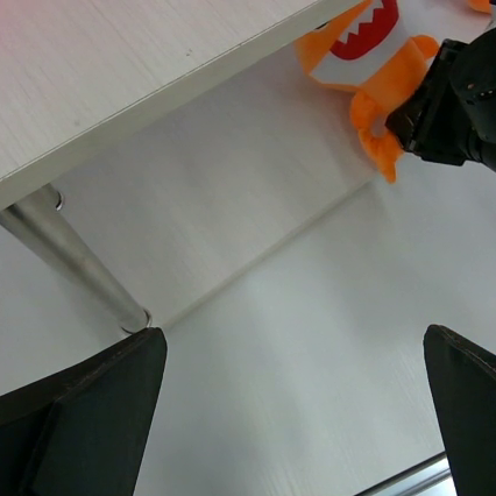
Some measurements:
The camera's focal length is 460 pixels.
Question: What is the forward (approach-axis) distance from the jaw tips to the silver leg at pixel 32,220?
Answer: 0.067 meters.

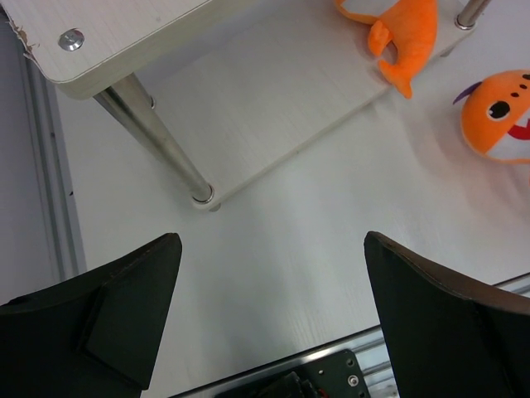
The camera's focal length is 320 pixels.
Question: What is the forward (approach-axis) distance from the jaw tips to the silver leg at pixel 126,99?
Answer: 0.081 meters.

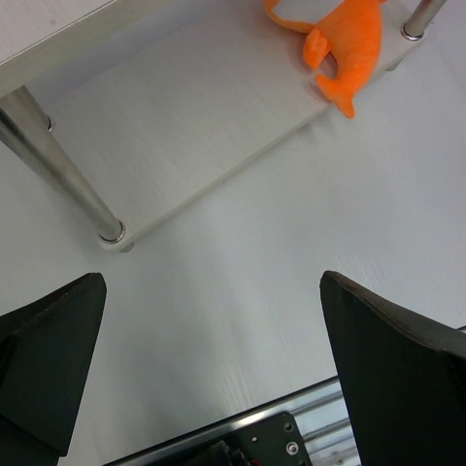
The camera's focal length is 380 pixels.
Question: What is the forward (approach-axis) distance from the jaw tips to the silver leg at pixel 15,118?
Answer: 0.076 meters.

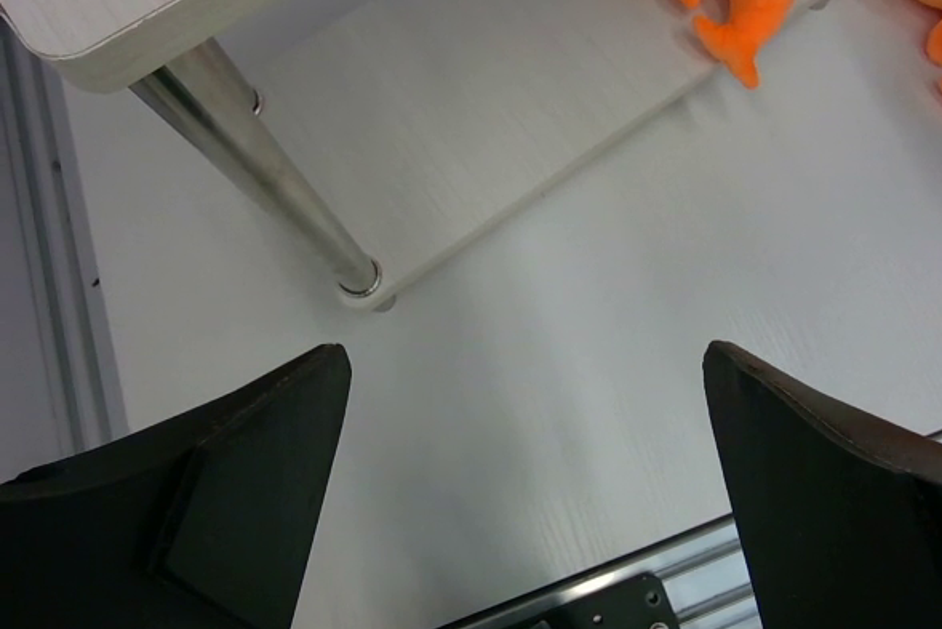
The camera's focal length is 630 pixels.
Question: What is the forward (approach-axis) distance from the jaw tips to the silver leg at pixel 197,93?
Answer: 0.075 meters.

